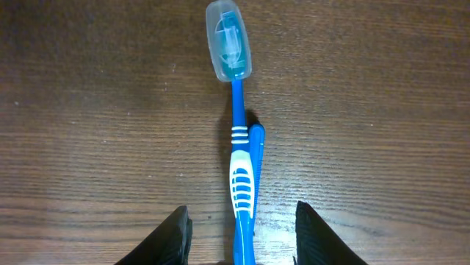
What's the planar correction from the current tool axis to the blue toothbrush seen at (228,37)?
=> left: 2 millimeters, then up: 65 millimeters
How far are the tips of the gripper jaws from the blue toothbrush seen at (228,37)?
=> 78 millimeters
